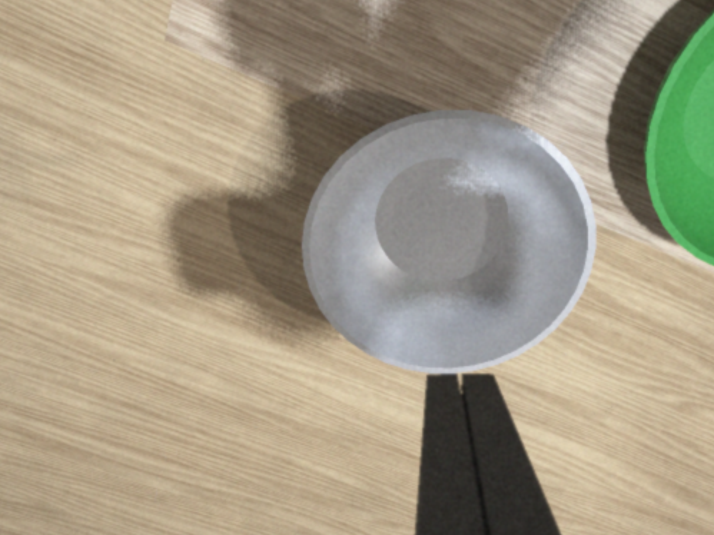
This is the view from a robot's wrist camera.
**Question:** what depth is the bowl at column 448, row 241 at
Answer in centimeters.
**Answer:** 24.4 cm.

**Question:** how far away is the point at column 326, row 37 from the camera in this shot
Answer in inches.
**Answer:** 8.3 in.

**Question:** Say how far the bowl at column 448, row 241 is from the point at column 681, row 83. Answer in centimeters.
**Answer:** 11.5 cm.

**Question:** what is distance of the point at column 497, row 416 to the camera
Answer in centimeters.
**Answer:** 8.5 cm.

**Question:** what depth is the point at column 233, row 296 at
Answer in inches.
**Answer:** 10.7 in.

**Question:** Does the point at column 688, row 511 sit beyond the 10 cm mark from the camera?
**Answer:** Yes.

